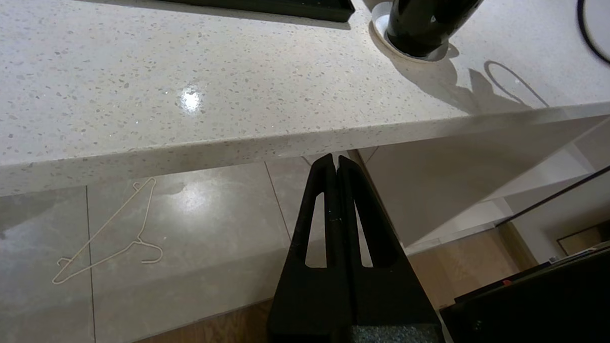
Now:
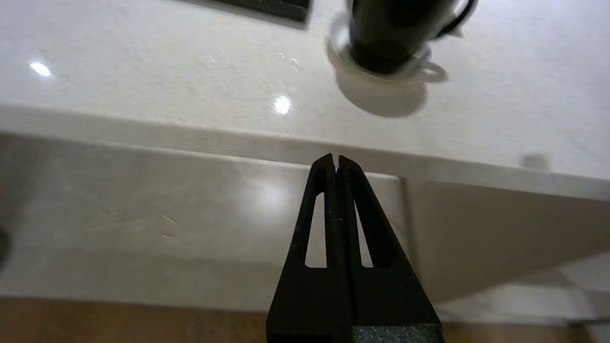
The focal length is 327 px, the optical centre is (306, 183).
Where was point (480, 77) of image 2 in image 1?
[477, 47]
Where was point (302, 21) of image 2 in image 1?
[346, 22]
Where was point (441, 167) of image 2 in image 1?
[486, 120]
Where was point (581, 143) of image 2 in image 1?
[551, 83]
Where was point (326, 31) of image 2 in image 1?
[365, 27]
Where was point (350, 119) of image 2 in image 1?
[422, 98]
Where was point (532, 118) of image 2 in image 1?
[519, 71]
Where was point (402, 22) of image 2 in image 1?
[452, 16]
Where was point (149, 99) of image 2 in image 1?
[280, 114]
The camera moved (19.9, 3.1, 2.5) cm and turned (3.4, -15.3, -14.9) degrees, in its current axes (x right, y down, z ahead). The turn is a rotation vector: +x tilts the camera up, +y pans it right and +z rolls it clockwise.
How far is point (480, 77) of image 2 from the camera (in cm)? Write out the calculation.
In image 1: (477, 47)
Lens distortion: small
Without the rotation = (477, 47) rotated by (-3.4, 15.3, 14.9) degrees = (639, 112)
Shift in x = 639 - 480 = 159 px
Pixels from centre = 639 - 306 = 333 px
Depth = (focal length * move right - pixels from centre * move ahead) / shift = (327 * 19.9 - 333 * 2.5) / 159 = (6507.3 - 832.5) / 159 = 5674.8 / 159 = 35.7 cm
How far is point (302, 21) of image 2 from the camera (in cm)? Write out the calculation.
In image 1: (346, 22)
Lens distortion: small
Without the rotation = (346, 22) rotated by (-3.4, 15.3, 14.9) degrees = (478, 61)
Shift in x = 478 - 302 = 176 px
Pixels from centre = 478 - 306 = 172 px
Depth = (focal length * move right - pixels from centre * move ahead) / shift = (327 * 19.9 - 172 * 2.5) / 176 = (6507.3 - 430) / 176 = 6077.3 / 176 = 34.5 cm
